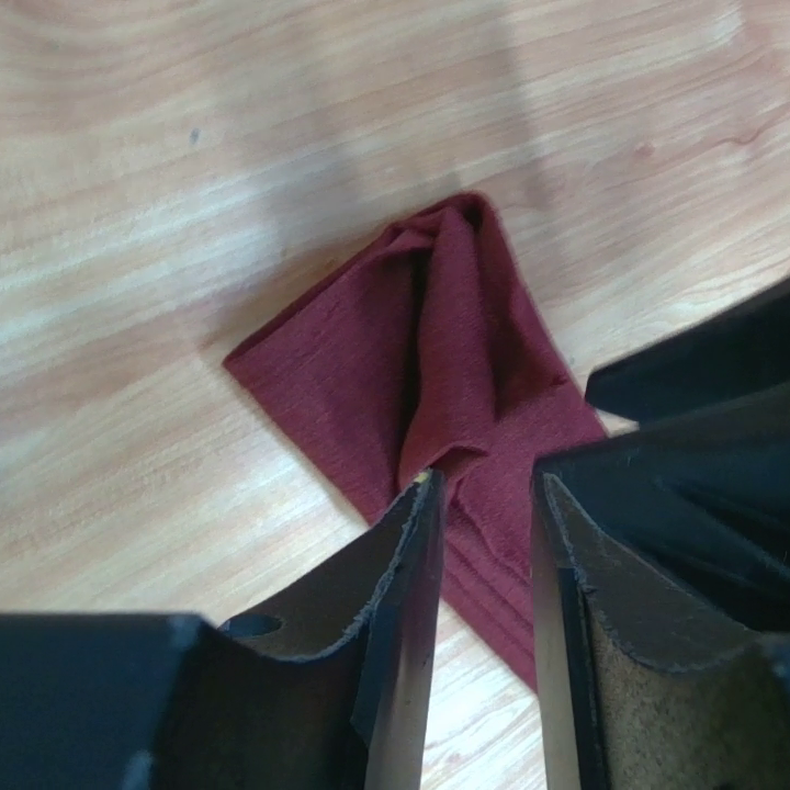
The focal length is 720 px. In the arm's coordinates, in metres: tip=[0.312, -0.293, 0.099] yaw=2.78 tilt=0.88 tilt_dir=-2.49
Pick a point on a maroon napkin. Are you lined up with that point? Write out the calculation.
Maroon napkin: pixel (405, 371)
Where the gripper would land, going straight down: (344, 428)
Offset right in the image ≈ 0.021 m
Offset up in the image ≈ 0.016 m
Image right, in the arm's axes = (cos(yaw), sin(yaw)) = (cos(2.78), sin(2.78)) = (-0.935, 0.354)
Image up, in the arm's axes = (-sin(yaw), cos(yaw)) = (-0.354, -0.935)
Move = offset right × image right + offset up × image up = 0.021 × (-0.935, 0.354) + 0.016 × (-0.354, -0.935) = (-0.025, -0.008) m
New position = tip + move = (0.312, -0.293) + (-0.025, -0.008) = (0.287, -0.301) m
Distance to move = √((-0.025)² + (-0.008)²) = 0.026 m
Lined up (within 0.02 m)? 0.026 ≥ 0.02, so no
